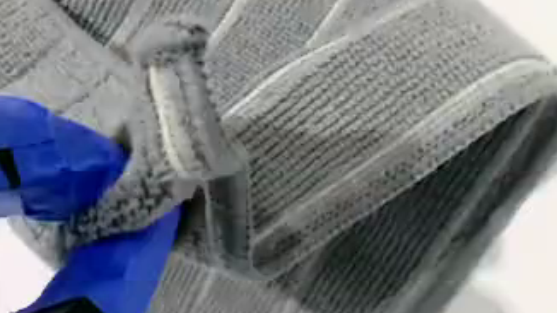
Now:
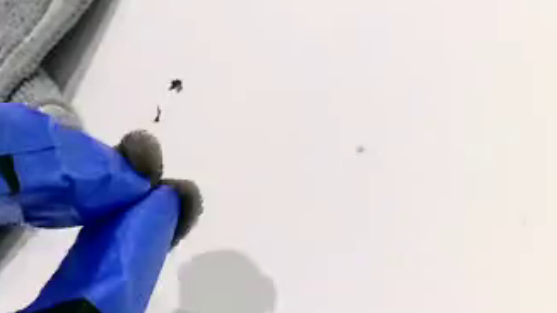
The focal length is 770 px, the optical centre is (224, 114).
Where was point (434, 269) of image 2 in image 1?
out of view
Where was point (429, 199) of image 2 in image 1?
out of view
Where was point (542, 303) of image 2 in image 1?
out of view
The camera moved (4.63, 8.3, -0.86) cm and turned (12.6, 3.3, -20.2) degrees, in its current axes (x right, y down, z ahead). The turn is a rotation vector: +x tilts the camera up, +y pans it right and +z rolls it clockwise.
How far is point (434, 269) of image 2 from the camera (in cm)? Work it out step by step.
Same point in image 1: out of view, so can't triangulate
Estimated depth ≈ 14.3 cm
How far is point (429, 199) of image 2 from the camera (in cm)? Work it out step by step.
Same point in image 1: out of view, so can't triangulate
Estimated depth ≈ 14.8 cm
